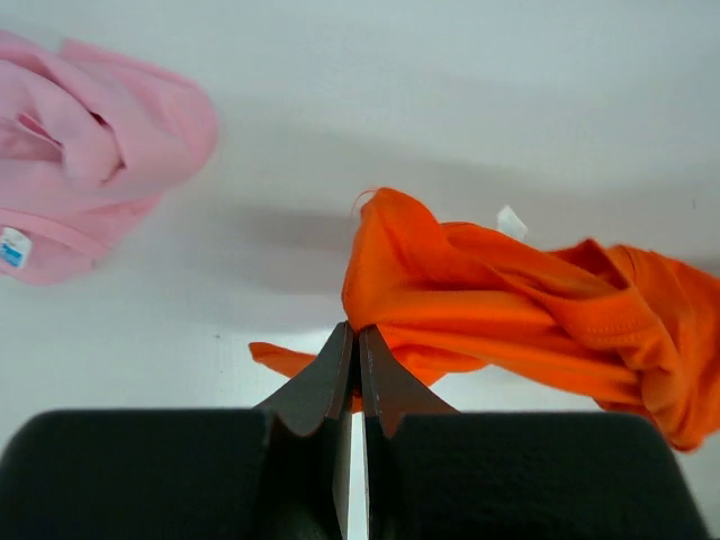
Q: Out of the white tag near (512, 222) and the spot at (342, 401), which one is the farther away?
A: The white tag near (512, 222), I'd say.
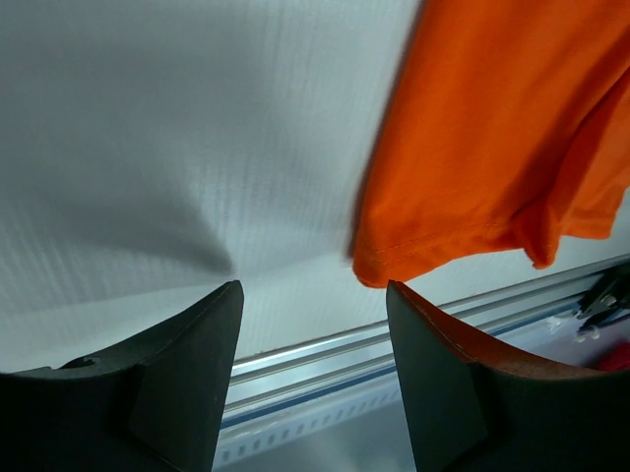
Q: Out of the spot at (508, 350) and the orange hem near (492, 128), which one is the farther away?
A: The orange hem near (492, 128), I'd say.
